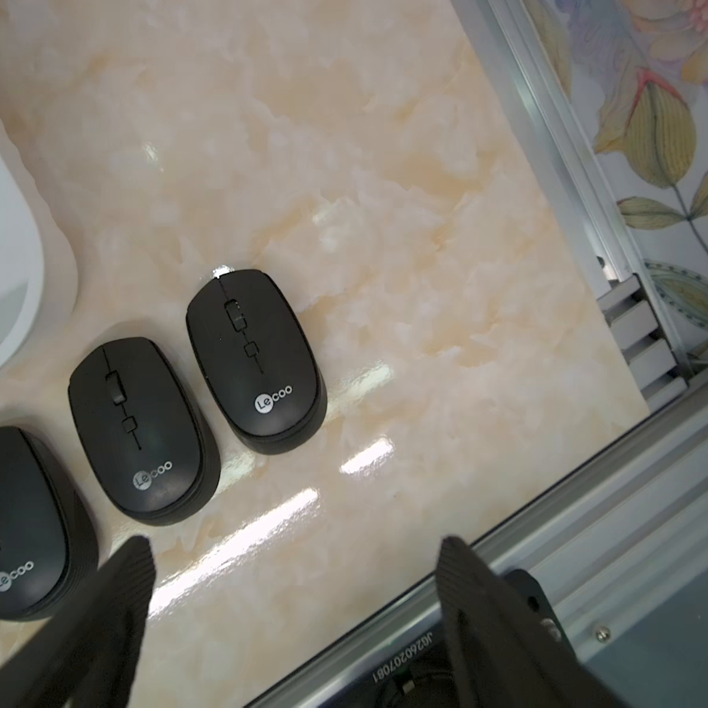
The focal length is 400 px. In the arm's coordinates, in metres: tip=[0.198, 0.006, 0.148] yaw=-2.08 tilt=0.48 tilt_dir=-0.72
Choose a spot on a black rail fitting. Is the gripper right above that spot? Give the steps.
Black rail fitting: at (417, 669)
Where the gripper would land: (276, 446)
Offset right in the image ≈ 0.090 m
Offset up in the image ≈ -0.136 m
Image right, in the arm's axes = (cos(yaw), sin(yaw)) = (cos(-2.08), sin(-2.08)) = (-0.487, -0.873)
Image up, in the arm's axes = (-sin(yaw), cos(yaw)) = (0.873, -0.487)
Move = offset right · image right + offset up · image up = 0.090 · (-0.487, -0.873) + (-0.136) · (0.873, -0.487) = (-0.163, -0.012) m
Target = tip + move = (0.198, 0.006) + (-0.163, -0.012) = (0.035, -0.006) m
Length of the move = √((-0.163)² + (-0.012)²) = 0.163 m
Lined up (within 0.02 m)? 0.163 ≥ 0.02, so no
